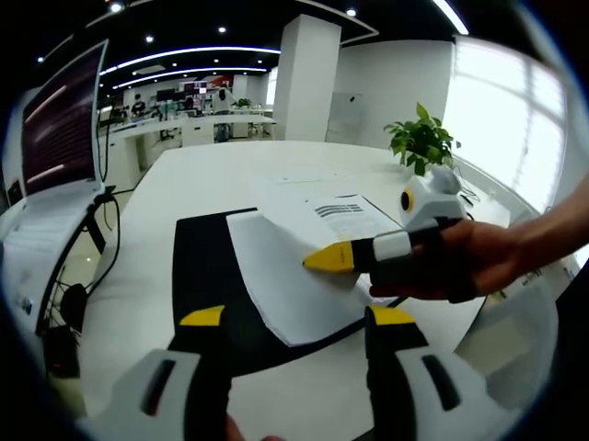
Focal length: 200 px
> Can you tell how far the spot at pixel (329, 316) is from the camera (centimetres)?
22.5
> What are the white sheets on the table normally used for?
Writing or printing on.
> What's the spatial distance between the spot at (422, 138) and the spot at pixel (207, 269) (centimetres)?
100.1
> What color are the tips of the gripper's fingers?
The fingertips are yellow.
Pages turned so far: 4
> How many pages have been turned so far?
So far, 4 pages have been turned.
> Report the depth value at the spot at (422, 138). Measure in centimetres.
73.4
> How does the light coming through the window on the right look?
Very bright and washed out.
